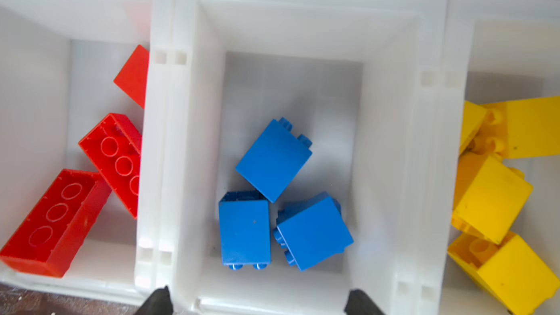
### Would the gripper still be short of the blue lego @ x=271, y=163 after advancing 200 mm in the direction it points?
nope

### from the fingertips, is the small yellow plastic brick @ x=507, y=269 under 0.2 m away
yep

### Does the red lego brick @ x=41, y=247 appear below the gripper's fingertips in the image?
Nope.

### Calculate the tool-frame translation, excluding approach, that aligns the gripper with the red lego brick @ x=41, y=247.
In the tool frame, pointing the fingers straight at the red lego brick @ x=41, y=247 calls for a shift of 12.5 cm to the left and 3.5 cm down.

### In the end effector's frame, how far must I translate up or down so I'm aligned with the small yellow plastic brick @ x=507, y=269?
The up/down offset of the small yellow plastic brick @ x=507, y=269 from the tool axis, in the tool frame, is 4.7 cm down.

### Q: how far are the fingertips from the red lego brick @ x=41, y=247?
About 14.2 cm from the red lego brick @ x=41, y=247.

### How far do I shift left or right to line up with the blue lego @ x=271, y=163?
Roughly 1.2 cm to the right.

